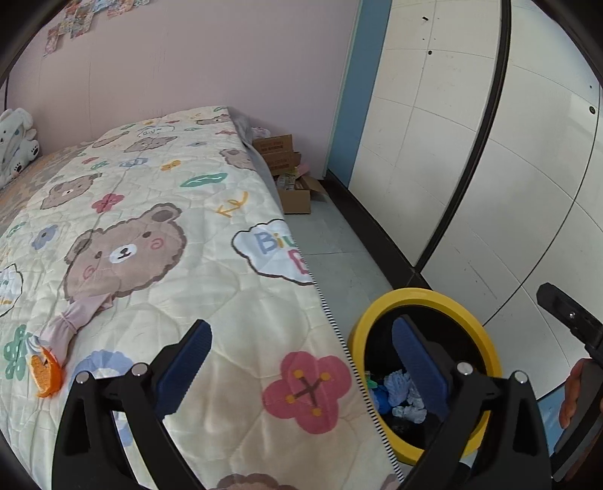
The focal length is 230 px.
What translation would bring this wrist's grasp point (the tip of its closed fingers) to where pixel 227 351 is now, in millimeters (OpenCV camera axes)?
(-69, 54, 64)

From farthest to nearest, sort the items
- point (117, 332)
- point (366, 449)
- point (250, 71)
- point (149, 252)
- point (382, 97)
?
1. point (250, 71)
2. point (382, 97)
3. point (149, 252)
4. point (117, 332)
5. point (366, 449)

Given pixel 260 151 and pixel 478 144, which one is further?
pixel 260 151

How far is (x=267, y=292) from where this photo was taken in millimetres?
263

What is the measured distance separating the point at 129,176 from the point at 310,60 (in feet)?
4.470

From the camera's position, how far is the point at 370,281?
1.128m

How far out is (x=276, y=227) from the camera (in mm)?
360

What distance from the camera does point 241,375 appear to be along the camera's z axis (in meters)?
0.180

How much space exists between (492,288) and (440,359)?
0.765m

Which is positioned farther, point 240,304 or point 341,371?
point 240,304

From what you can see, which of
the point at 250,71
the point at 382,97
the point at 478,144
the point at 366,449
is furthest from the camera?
the point at 250,71

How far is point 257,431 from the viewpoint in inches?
5.70

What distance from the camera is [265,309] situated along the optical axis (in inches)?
9.61

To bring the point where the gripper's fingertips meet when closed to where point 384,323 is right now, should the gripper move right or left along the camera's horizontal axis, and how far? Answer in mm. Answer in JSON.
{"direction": "right", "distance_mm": 128}

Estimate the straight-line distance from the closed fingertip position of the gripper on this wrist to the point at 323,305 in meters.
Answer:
0.144

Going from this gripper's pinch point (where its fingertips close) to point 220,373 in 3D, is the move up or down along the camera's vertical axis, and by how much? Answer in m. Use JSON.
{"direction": "down", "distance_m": 0.068}

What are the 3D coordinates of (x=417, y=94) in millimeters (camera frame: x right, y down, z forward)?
(505, -708, 738)

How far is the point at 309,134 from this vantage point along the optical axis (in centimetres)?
151.6

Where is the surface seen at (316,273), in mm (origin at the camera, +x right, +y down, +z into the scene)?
(72, 82, 1114)

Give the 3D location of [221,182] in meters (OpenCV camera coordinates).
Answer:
(-0.170, -0.156, 0.451)

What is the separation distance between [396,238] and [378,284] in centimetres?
24.8

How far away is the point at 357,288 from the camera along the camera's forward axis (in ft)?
3.543

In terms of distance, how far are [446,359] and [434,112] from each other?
991 millimetres

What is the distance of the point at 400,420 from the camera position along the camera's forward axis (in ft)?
1.169

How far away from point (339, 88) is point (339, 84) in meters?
0.033

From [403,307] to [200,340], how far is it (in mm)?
316
